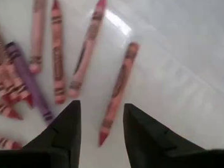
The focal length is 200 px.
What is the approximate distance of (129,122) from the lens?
9.3cm

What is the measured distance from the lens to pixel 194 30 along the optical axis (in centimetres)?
17.5

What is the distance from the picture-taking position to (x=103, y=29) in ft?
0.567

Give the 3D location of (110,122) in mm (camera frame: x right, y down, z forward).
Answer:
(-2, 32, 173)

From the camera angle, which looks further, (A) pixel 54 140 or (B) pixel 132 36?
(B) pixel 132 36

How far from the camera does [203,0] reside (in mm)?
174

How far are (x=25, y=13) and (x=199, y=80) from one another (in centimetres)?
16.0

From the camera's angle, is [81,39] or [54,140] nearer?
[54,140]

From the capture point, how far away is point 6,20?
0.555 ft

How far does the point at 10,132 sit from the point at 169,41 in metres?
0.161

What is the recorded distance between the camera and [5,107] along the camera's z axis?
170 mm

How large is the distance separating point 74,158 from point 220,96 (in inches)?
5.76

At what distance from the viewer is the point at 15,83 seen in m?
0.167

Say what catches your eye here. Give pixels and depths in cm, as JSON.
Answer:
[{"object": "red crayon", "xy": [115, 92], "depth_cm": 17.2}]

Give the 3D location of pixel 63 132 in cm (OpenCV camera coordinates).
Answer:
(-1.7, 1.7, 6.9)

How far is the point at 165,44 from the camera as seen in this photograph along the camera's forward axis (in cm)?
17.5

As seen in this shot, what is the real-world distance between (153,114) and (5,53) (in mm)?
139
